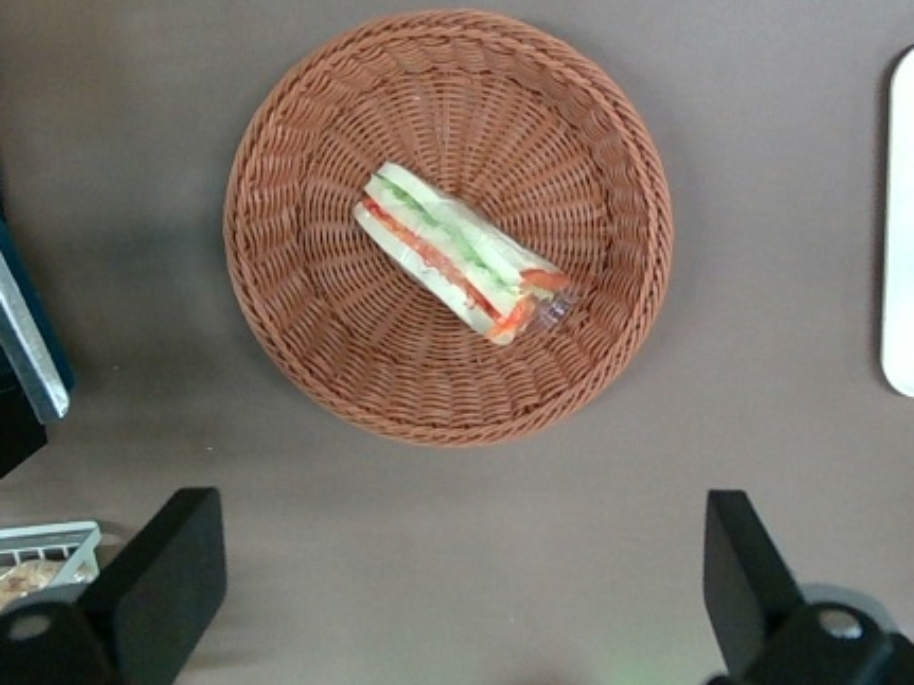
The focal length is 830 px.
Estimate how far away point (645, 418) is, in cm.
63.0
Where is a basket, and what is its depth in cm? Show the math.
Location: (490, 109)
Edge pixels: (225, 227), (671, 227)
Size in pixels = 671 - 225 = 446 px
Real size ~ 29.0 cm
Depth = focal length * real size / size in pixels = 830 * 29.0 / 446 = 54.0 cm
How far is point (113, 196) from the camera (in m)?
0.584
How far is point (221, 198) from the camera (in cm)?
58.6
